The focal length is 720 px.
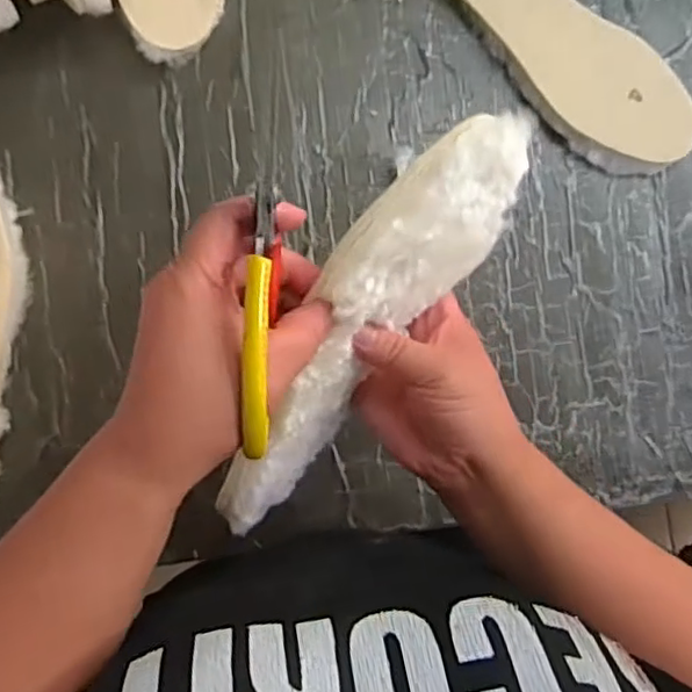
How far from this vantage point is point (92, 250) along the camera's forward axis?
55.8 cm

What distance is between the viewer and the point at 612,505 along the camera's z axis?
1.817 ft

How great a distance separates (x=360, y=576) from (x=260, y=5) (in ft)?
1.478

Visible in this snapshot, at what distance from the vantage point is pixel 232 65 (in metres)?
0.568

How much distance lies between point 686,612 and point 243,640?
21.3 cm

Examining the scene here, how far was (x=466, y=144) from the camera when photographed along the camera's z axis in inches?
12.82

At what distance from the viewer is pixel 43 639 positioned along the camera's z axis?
0.308m

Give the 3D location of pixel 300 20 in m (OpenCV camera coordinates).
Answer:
(-0.037, -0.263, 0.571)

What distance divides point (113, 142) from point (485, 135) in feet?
1.153

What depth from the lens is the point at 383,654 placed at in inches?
11.23

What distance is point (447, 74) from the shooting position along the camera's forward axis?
22.52 inches

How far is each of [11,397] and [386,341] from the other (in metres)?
0.328

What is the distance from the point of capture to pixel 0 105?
22.04 inches

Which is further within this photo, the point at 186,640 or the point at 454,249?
the point at 454,249

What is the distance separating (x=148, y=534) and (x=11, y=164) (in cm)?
37.3

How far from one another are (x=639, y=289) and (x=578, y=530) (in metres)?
0.272

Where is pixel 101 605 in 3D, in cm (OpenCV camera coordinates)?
(-10.4, 11.0, 31.3)

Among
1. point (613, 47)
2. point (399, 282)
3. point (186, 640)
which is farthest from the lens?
point (613, 47)

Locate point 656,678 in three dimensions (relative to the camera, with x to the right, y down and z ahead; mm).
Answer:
(135, 144, 312)

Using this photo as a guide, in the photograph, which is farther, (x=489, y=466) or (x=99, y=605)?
(x=489, y=466)

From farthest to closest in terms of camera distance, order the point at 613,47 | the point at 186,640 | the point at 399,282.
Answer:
the point at 613,47
the point at 399,282
the point at 186,640

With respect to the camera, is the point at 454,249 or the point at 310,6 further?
the point at 310,6

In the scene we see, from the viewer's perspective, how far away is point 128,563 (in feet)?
1.040
